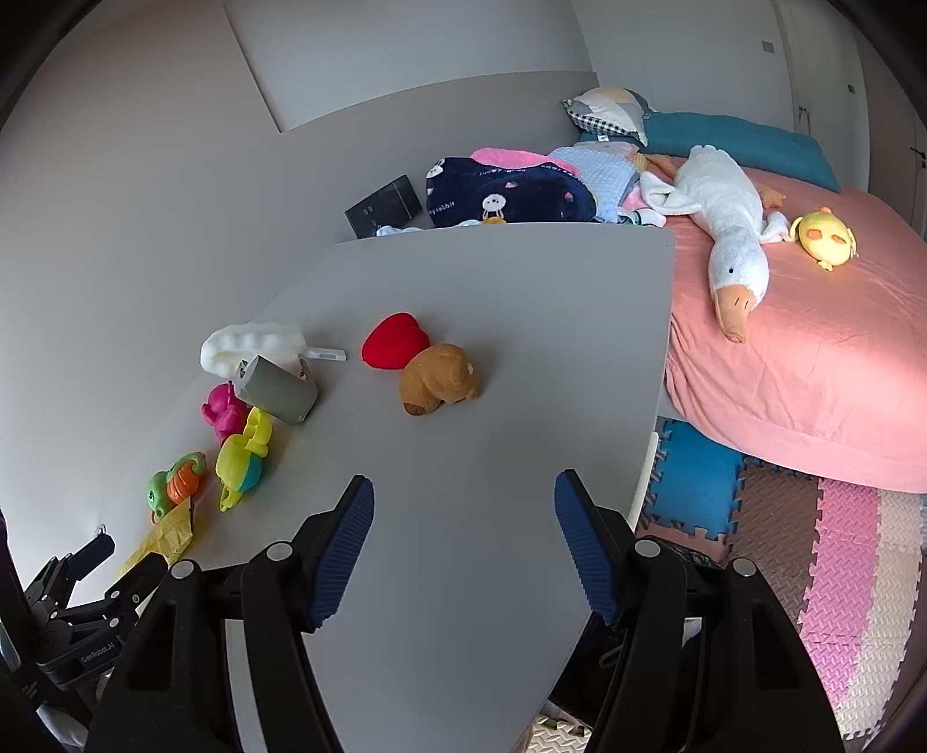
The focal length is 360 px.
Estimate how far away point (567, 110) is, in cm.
122.2
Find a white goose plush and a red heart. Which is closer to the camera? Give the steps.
White goose plush: at (716, 192), depth ≈ 62.7 cm
Red heart: at (397, 338), depth ≈ 23.5 cm
Compare the depths: 23.5 < 62.7
Closer to the camera: red heart
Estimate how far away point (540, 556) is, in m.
0.136
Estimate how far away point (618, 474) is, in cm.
15.0
